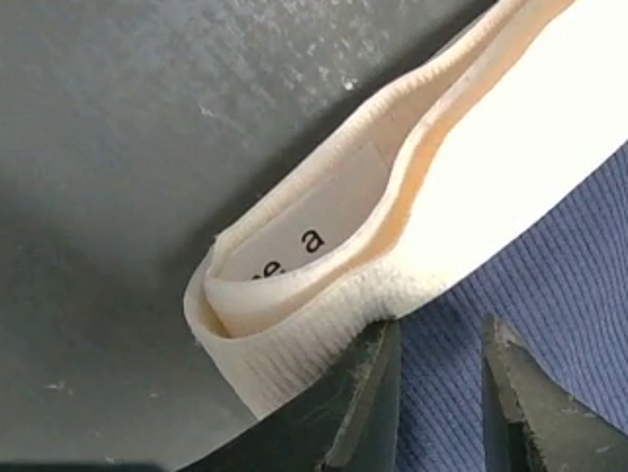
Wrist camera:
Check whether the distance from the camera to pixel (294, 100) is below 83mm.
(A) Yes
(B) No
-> B
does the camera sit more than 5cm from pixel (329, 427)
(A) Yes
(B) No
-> A
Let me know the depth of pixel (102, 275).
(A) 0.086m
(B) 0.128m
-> B
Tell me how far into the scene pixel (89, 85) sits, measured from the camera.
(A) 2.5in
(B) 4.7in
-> B
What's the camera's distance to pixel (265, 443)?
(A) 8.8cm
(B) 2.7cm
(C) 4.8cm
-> A
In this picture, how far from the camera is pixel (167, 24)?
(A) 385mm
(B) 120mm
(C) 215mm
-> B
